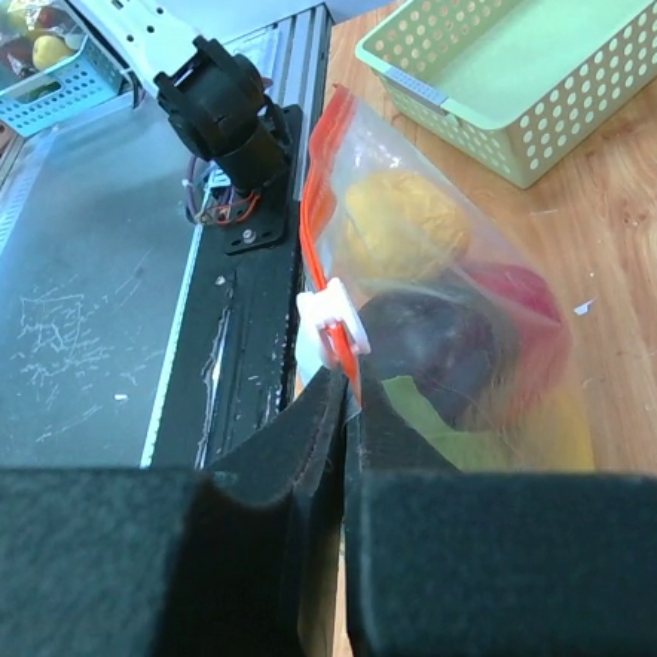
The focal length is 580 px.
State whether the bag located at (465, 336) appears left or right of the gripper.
right

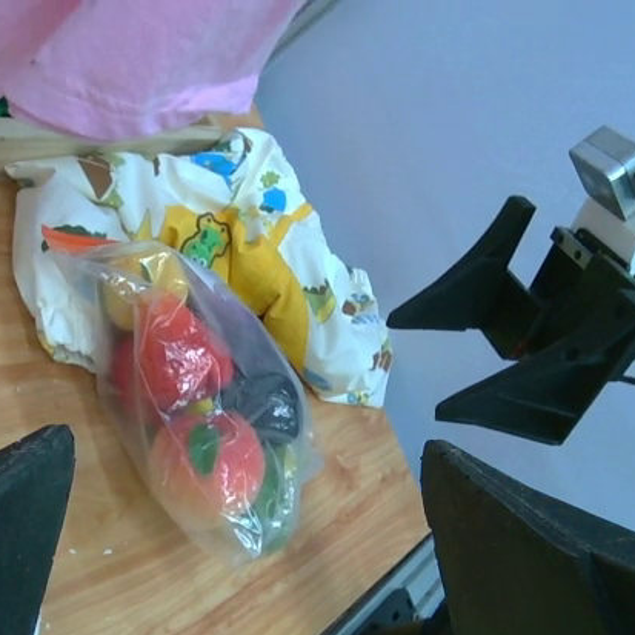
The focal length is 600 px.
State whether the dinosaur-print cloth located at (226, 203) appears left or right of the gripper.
left

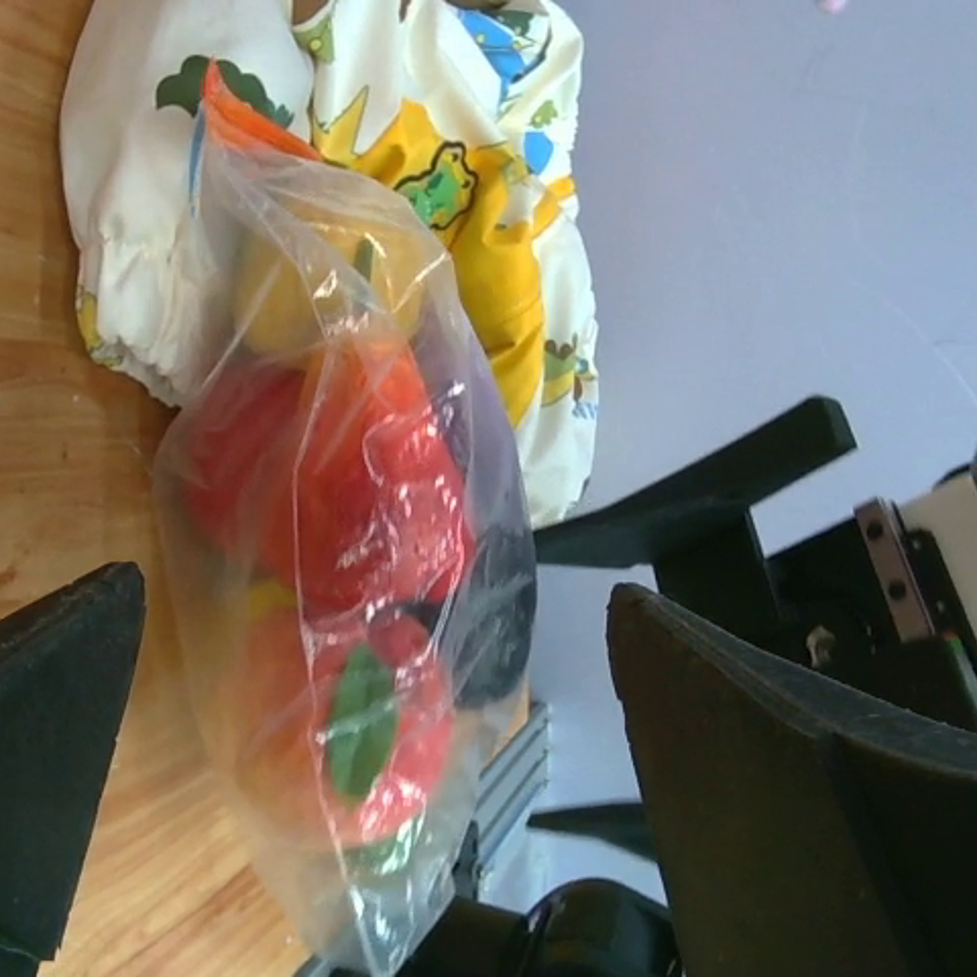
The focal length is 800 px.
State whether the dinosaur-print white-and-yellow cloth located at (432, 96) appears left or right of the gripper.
right

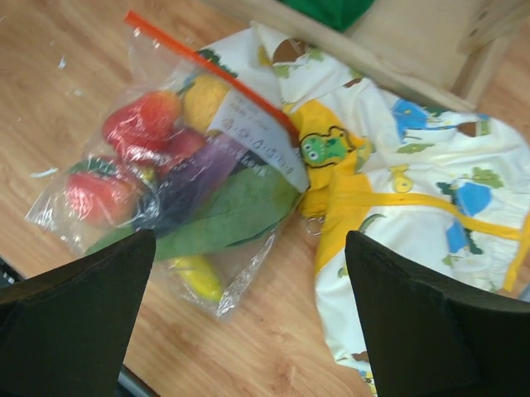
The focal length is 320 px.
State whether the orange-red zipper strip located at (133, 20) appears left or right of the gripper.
left

